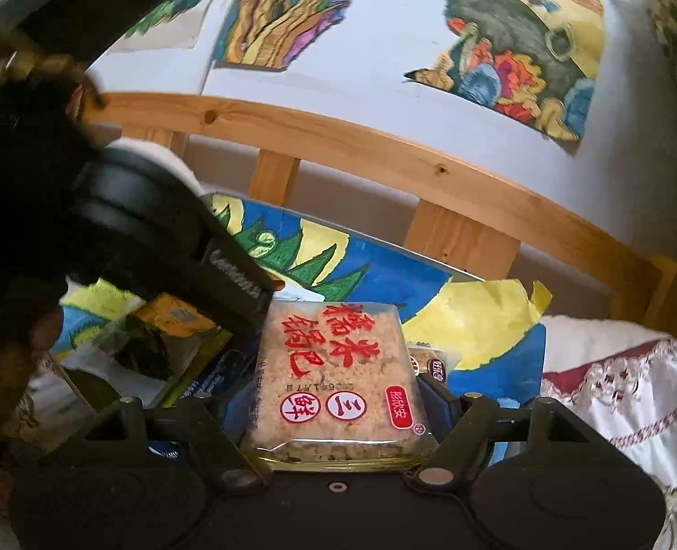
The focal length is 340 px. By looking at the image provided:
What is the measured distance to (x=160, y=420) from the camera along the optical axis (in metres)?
0.073

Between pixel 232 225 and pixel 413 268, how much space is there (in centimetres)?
19.2

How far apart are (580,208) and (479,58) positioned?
227mm

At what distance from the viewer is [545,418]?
7.1 cm

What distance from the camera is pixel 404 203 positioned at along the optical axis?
13.79 inches

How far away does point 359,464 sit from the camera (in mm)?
100

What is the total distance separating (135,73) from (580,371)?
747mm

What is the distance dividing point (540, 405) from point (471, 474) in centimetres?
4.1

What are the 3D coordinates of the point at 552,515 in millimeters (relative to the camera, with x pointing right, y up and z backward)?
(36, -39, -36)

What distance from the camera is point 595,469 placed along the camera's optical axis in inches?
1.75

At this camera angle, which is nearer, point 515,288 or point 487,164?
point 515,288

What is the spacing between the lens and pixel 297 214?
13.05 inches

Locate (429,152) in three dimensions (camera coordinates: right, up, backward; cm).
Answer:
(9.1, 12.5, -31.8)

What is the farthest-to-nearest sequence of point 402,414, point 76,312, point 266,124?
point 266,124 → point 76,312 → point 402,414

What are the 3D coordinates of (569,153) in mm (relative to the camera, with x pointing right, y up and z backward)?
(289, 159, -331)

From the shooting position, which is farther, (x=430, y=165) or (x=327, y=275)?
(x=430, y=165)

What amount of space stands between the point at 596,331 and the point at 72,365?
38.1 centimetres

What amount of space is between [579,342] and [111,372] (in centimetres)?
33.1

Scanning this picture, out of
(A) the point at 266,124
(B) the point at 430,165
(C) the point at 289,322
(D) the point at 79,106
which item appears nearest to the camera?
(C) the point at 289,322

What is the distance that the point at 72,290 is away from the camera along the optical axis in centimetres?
22.8

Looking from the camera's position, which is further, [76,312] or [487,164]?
[487,164]

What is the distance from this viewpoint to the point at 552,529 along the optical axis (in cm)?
3.3

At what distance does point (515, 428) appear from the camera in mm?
76
